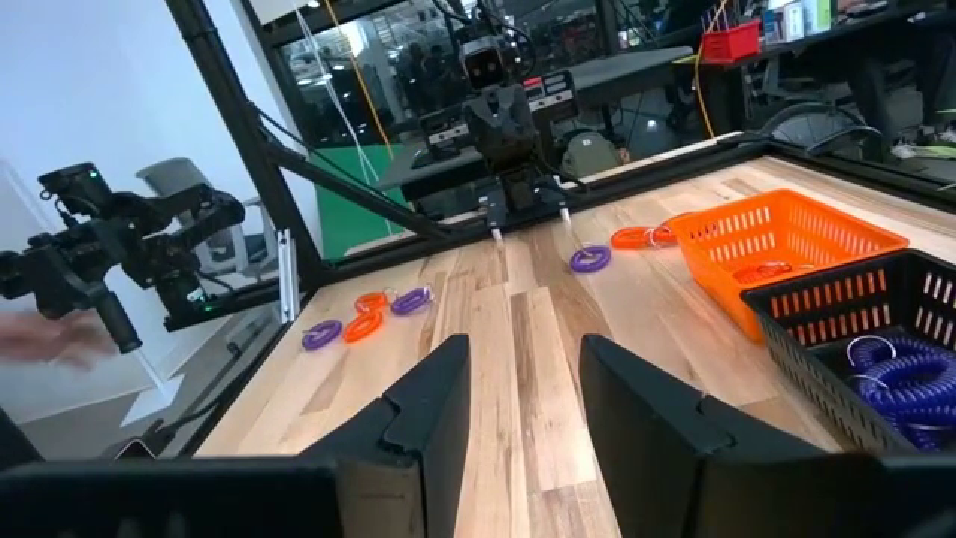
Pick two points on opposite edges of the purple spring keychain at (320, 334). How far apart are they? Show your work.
Physical span ≈ 5.1 cm
Opposite edges: (304, 345), (341, 322)
Apparent span = √((341 − 304)² + (345 − 322)²) = 44 px
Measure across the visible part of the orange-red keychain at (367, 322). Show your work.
Physical span ≈ 4.9 cm
Opposite edges: (343, 335), (381, 316)
Apparent span = √((381 − 343)² + (335 − 316)²) = 42 px
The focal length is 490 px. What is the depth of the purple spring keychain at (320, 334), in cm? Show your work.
Distance = focal length × physical span ÷ apparent span = 490 × 5.1 ÷ 44 = 56.8 cm
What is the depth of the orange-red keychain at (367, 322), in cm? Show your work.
Distance = focal length × physical span ÷ apparent span = 490 × 4.9 ÷ 42 = 57.2 cm
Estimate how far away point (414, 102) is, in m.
3.105
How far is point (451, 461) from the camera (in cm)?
7.9
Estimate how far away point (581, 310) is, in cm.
47.0
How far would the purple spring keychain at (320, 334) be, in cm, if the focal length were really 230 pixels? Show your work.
Distance = focal length × physical span ÷ apparent span = 230 × 5.1 ÷ 44 = 26.7 cm
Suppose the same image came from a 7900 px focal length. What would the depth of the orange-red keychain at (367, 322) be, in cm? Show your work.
Distance = focal length × physical span ÷ apparent span = 7900 × 4.9 ÷ 42 = 921.7 cm
